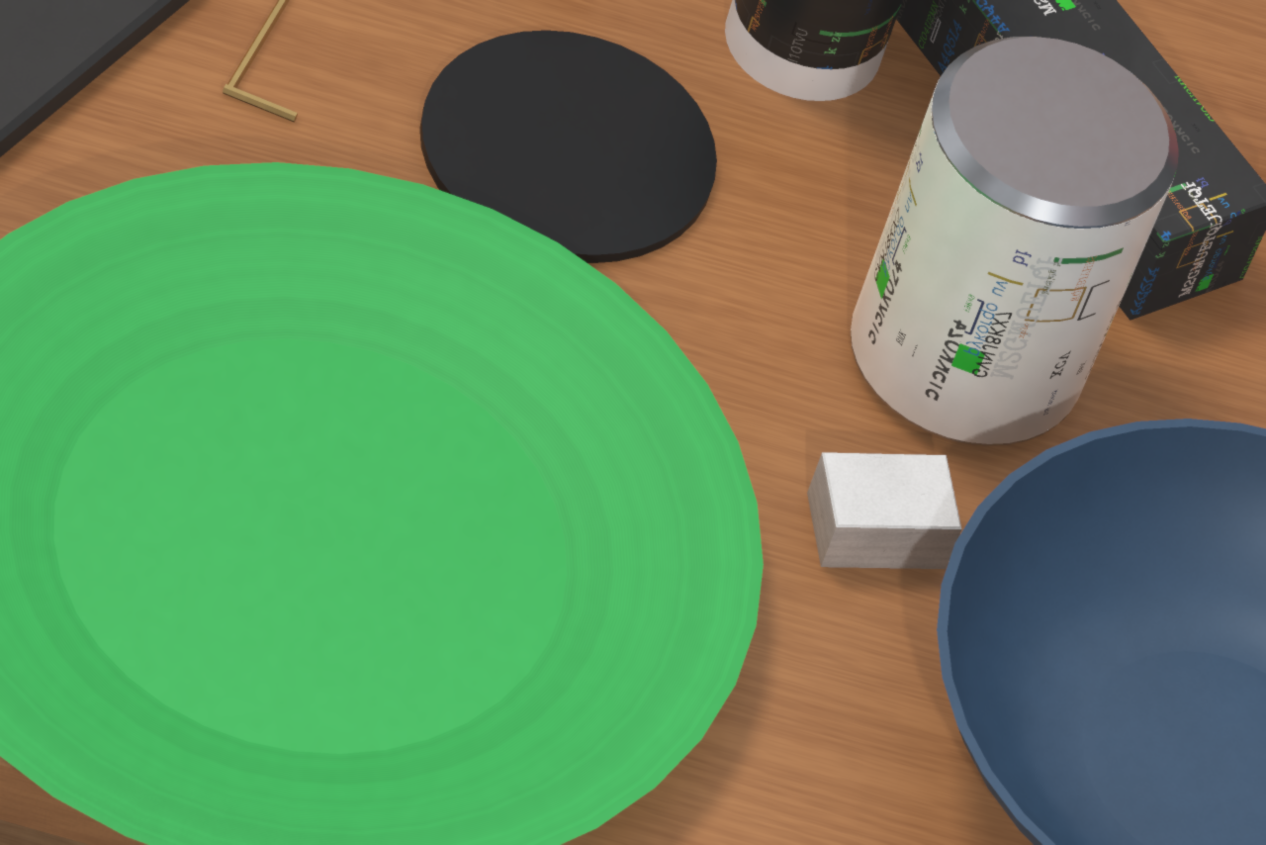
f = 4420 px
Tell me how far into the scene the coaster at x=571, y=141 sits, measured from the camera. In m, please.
~1.38 metres
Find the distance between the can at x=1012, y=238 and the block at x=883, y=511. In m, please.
~0.09 metres
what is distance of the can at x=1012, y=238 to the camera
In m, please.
~1.27 metres
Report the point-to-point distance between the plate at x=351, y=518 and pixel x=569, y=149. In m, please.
~0.17 metres
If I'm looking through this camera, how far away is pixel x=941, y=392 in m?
~1.32 metres
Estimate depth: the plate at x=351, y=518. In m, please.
~1.28 metres
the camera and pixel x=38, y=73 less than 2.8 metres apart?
yes
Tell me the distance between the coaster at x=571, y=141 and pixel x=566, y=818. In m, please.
~0.27 metres
